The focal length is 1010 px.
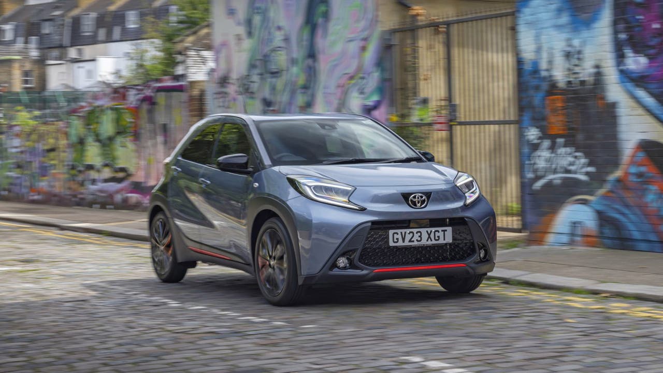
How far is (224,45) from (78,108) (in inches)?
178

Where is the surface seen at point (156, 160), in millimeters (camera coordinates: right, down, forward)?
(-3534, -527, 20406)

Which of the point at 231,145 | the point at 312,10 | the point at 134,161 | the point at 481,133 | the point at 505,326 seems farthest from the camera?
the point at 134,161

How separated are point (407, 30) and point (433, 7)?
1.11 meters

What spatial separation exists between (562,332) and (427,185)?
5.60ft

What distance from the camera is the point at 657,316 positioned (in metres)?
7.31

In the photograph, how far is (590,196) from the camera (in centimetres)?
1147

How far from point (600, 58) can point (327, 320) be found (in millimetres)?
5483

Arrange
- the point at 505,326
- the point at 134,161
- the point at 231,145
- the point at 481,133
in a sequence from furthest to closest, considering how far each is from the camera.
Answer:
the point at 134,161, the point at 481,133, the point at 231,145, the point at 505,326

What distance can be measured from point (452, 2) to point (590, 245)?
6.01 m

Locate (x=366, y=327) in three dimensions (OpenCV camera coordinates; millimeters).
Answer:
(243, 963, 6934)

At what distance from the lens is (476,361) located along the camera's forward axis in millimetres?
5668

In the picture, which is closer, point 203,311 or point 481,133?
point 203,311

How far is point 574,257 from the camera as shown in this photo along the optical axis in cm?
1082

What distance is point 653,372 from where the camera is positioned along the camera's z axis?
17.6 feet

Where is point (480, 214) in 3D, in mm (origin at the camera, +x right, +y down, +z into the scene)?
(1158, 220, 7875)

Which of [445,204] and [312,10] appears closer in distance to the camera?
[445,204]

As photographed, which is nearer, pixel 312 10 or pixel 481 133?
pixel 481 133

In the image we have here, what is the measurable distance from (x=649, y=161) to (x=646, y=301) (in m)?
3.10

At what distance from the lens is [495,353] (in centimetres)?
590

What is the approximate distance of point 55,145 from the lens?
23.2 metres

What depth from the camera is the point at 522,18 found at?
12180 millimetres

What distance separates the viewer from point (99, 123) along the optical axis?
2183cm
